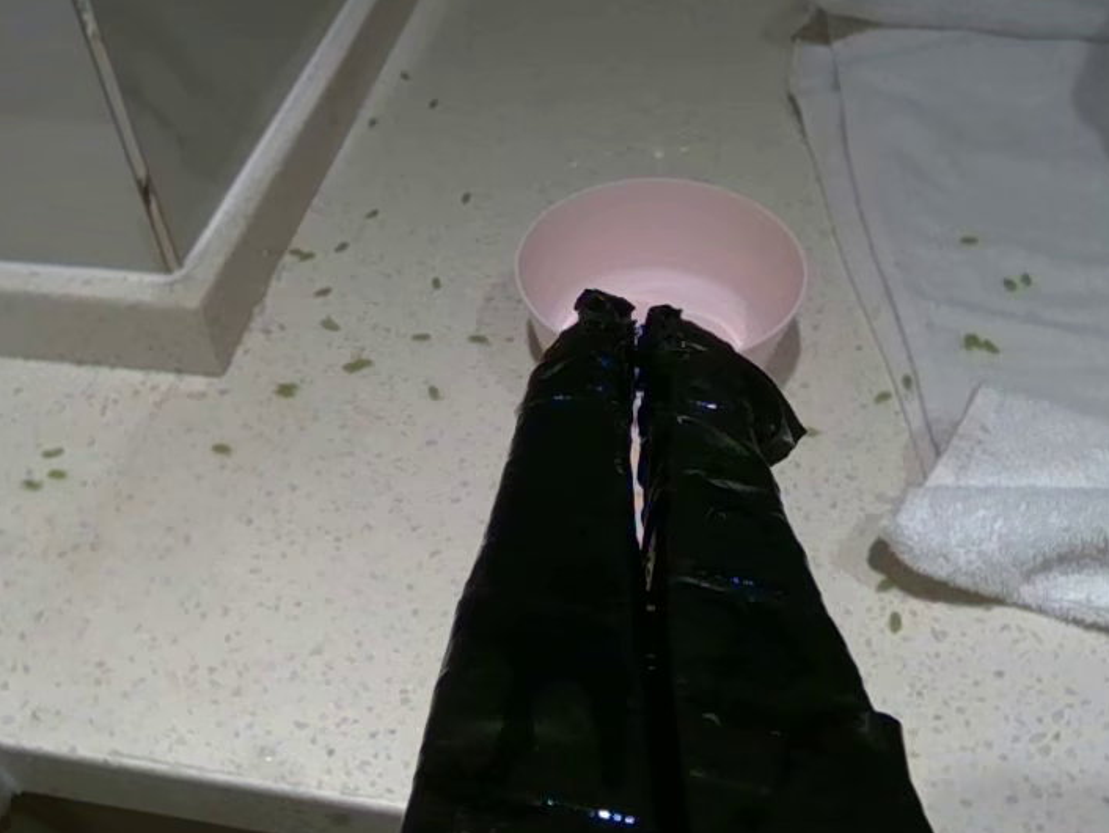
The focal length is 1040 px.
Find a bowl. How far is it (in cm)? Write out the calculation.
Position in the image: (647, 238)
Opposite edges: (519, 253), (804, 280)
Apparent span = √((804 - 519)² + (280 - 253)²) = 286 px
Physical span ≈ 11.8 cm
Depth = focal length × physical span / apparent span = 1040 × 11.8 / 286 = 42.9 cm
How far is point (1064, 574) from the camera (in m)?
0.346
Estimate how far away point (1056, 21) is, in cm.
59.1
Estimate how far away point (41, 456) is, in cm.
41.2
